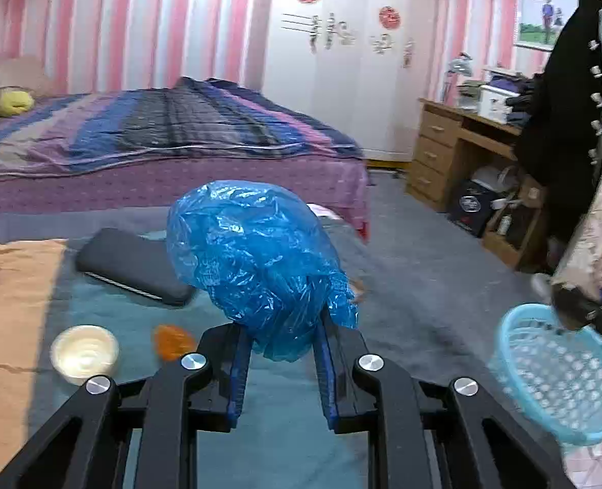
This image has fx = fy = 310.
[request] Where along the depth axis is the spot at pixel 257,91, counting from the camera?
[reply] approx. 217.1 centimeters
[request] Am I right that the spot at pixel 416,1 is closer to the camera than the spot at pixel 32,272, or not? Yes or no?
[reply] no
[request] If you stretched a string from the spot at pixel 66,263 straight to the spot at pixel 369,395, how long would it be?
[reply] approx. 37.4 centimeters
[request] Estimate the true distance between the spot at pixel 32,272 and the spot at pixel 404,172.
[reply] approx. 288.2 centimeters
[request] What's nearer the camera in this picture, the spot at pixel 66,263 or the spot at pixel 404,172?
[reply] the spot at pixel 66,263
